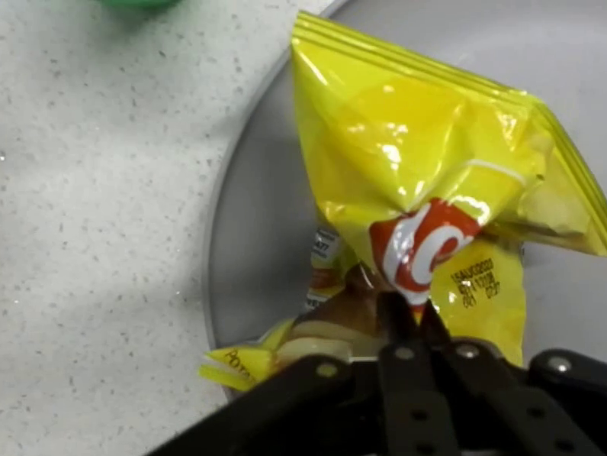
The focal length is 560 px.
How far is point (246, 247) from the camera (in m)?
0.224
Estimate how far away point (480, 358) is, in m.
0.122
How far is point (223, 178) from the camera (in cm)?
21.9
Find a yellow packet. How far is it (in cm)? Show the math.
Position in the image: (441, 155)
Edges: (308, 173), (548, 110)
Apparent span = √((548 - 308)² + (173 - 110)²) = 248 px
Real span ≈ 7.0 cm
Distance from the camera = focal length × real span / apparent span = 560 × 7.0 / 248 = 15.8 cm
